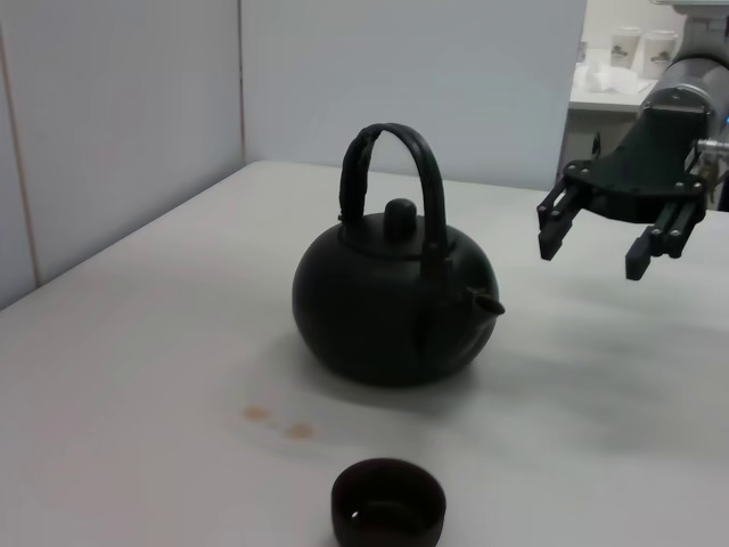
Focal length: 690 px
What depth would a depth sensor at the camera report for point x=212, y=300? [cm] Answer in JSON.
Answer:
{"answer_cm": 54.2}
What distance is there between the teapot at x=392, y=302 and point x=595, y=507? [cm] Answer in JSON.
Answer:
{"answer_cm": 14.5}
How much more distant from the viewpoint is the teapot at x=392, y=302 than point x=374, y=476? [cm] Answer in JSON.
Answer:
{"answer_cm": 5.4}
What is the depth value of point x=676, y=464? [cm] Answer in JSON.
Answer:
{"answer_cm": 37.8}
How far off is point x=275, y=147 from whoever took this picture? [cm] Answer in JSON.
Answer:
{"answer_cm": 90.0}
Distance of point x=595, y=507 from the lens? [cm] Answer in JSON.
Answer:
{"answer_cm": 34.7}
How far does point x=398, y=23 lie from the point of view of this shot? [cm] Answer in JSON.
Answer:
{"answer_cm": 80.3}
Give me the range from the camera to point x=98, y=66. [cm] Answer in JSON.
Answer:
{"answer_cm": 58.9}
